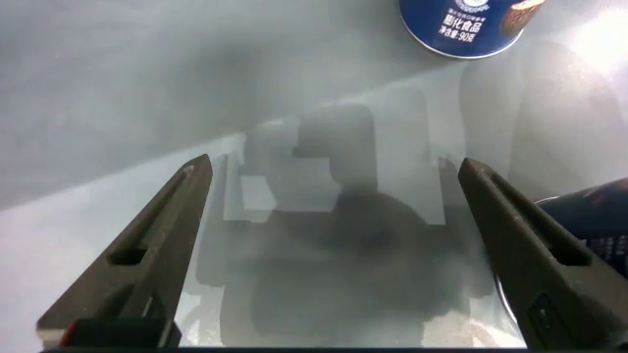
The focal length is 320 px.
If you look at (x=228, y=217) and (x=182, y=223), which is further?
(x=228, y=217)

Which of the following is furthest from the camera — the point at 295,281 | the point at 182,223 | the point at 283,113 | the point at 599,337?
the point at 283,113

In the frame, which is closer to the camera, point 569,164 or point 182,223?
point 182,223

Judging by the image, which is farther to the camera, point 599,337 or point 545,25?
point 545,25

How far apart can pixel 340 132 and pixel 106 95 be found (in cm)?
12.7

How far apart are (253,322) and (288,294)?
0.02 metres

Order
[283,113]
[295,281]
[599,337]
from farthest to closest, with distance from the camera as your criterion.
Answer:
[283,113] → [295,281] → [599,337]

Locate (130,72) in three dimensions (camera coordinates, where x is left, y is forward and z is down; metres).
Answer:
(0.101, 0.175, -0.062)

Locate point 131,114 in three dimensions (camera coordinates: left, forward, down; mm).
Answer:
(95, 167, -36)

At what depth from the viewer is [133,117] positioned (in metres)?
0.17

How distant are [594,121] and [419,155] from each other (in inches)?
3.45

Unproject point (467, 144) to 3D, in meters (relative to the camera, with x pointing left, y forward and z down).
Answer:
(-0.074, 0.154, -0.019)

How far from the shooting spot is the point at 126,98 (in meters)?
0.17

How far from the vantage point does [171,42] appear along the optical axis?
0.18 metres

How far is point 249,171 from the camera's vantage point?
6.08 inches

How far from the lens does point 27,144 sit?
163 mm

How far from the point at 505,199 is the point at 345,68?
4.22 inches

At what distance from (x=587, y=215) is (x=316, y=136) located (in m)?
0.11

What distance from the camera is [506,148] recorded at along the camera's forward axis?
0.15 metres

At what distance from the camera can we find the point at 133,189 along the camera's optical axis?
0.15 metres

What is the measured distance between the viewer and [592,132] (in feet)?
0.50

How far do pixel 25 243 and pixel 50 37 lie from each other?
12.0cm

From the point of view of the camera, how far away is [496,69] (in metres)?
0.17
